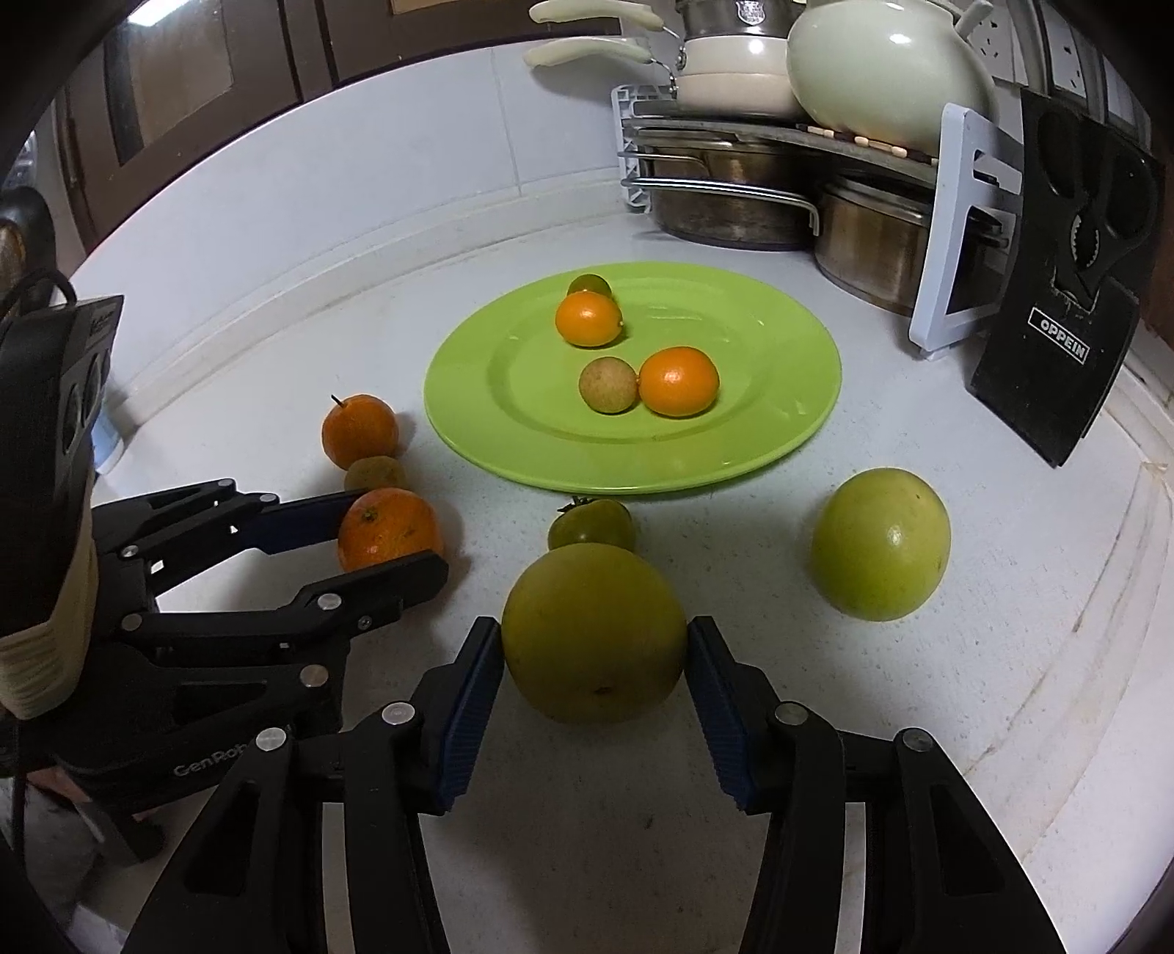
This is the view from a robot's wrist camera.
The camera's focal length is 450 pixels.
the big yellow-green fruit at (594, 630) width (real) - 0.046 m
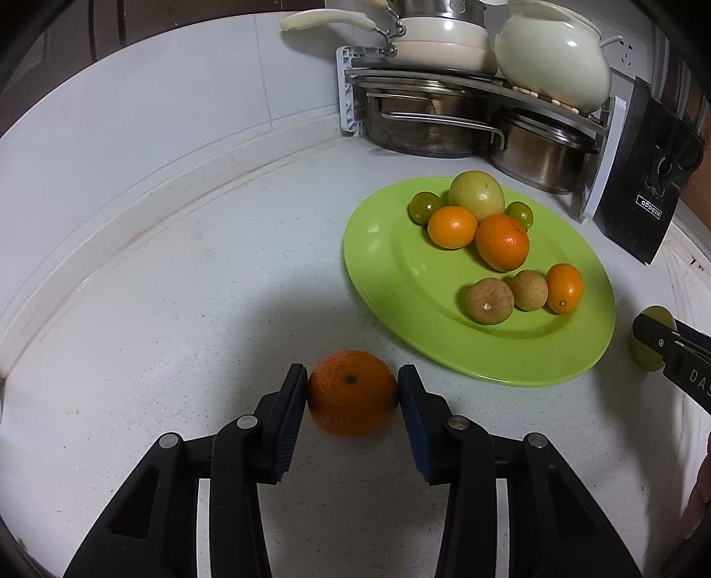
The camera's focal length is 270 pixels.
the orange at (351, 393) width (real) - 0.035 m
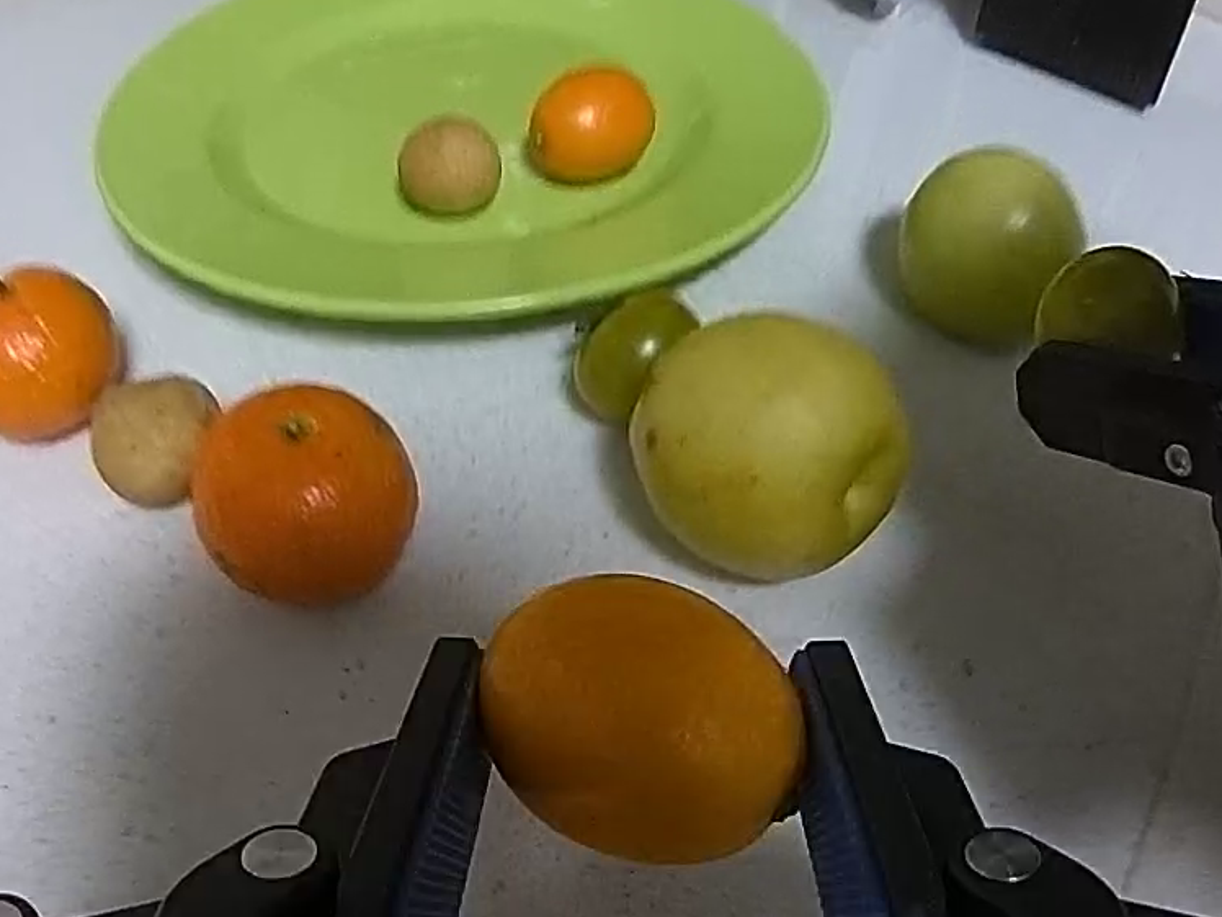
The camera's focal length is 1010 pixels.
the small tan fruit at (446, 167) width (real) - 0.027 m
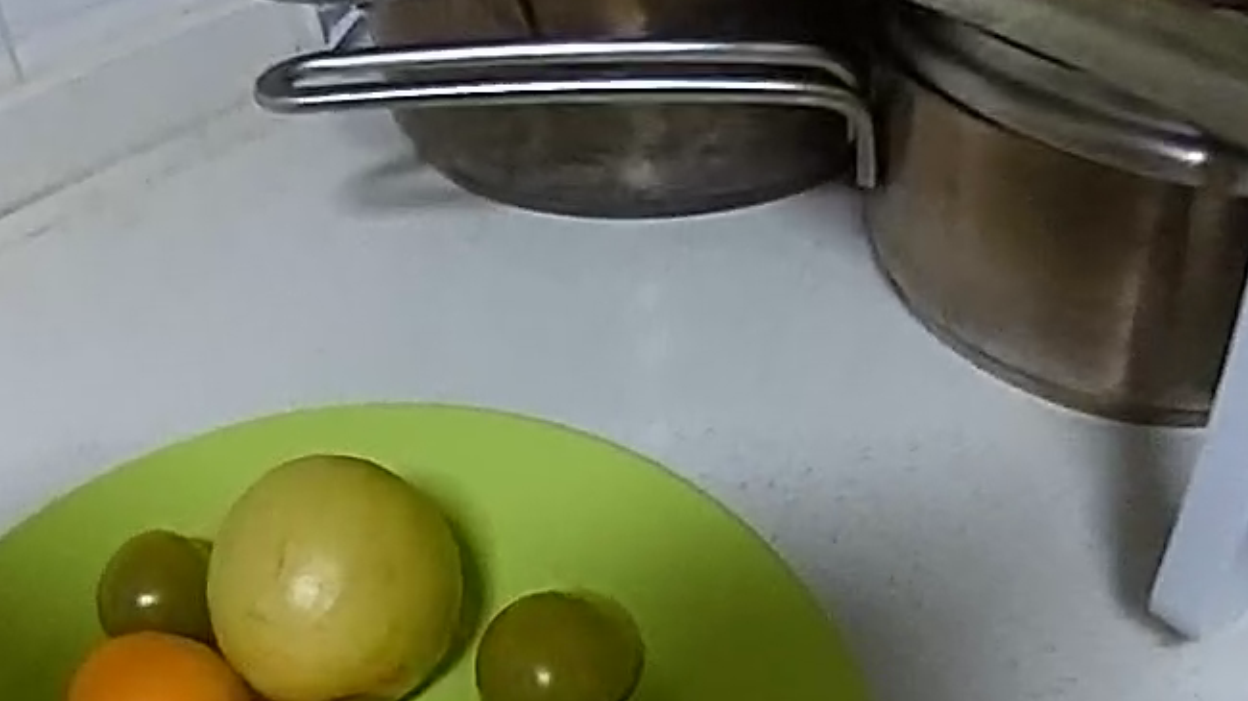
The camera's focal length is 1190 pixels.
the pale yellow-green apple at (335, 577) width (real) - 0.049 m
